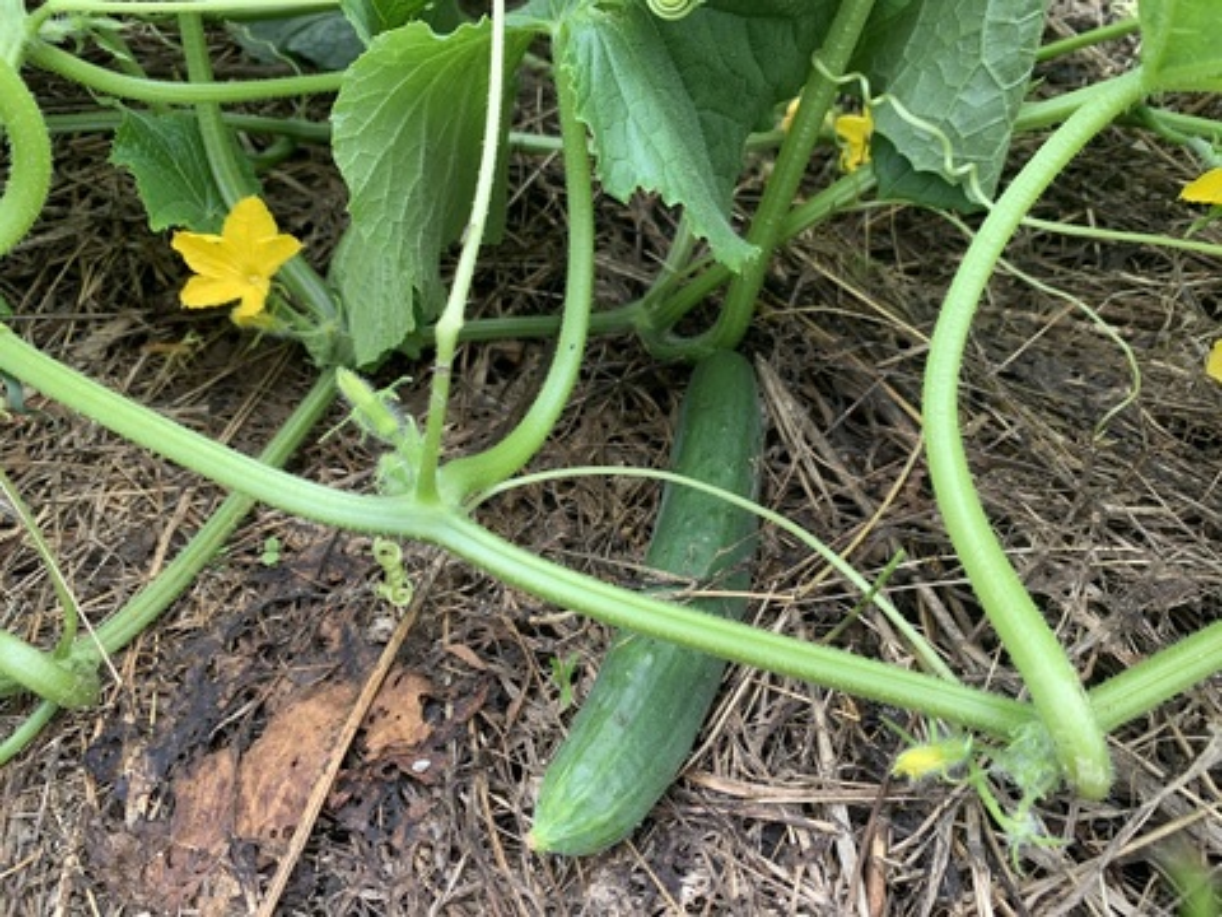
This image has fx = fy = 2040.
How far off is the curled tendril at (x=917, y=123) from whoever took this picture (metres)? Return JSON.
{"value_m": 0.693}
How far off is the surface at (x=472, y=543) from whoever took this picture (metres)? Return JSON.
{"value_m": 0.636}
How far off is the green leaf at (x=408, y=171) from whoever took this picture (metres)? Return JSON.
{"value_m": 0.686}
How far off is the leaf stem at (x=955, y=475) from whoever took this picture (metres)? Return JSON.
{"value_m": 0.599}
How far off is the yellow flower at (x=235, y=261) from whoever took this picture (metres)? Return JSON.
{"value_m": 0.745}
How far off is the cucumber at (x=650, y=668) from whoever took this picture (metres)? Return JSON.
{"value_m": 0.693}
